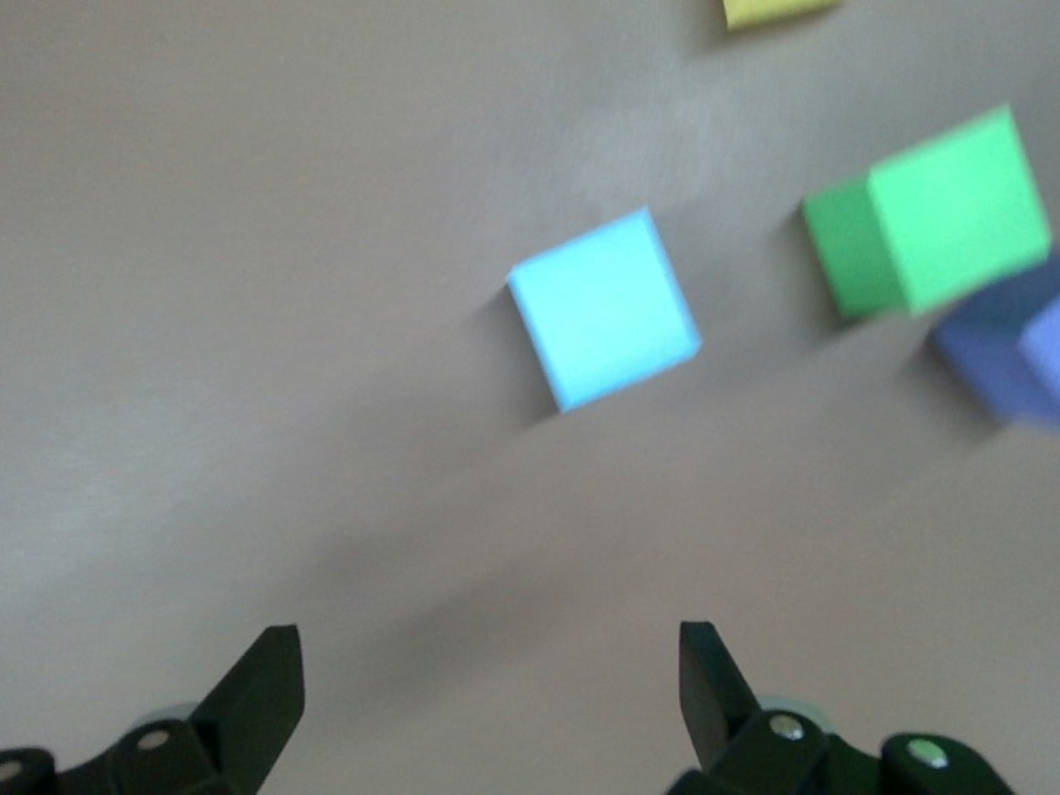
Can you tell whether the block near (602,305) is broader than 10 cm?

No.

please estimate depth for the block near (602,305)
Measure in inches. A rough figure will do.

Depth: 10 in.

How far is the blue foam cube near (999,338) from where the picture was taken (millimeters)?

Looks like 281 mm.

